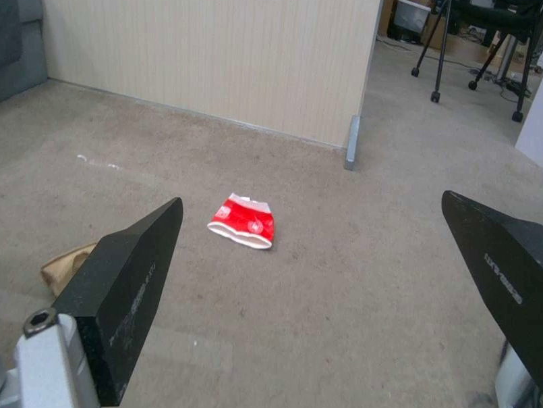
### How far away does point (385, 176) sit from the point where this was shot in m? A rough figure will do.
1.17m.

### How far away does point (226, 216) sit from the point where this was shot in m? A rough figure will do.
0.86m.

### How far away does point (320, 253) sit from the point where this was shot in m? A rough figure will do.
0.83m.

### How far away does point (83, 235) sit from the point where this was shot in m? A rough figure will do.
0.76m.

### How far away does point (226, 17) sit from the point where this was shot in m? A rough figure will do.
1.17m.

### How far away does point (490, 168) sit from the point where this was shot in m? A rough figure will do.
1.36m.

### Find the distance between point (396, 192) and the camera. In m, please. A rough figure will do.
1.10m.

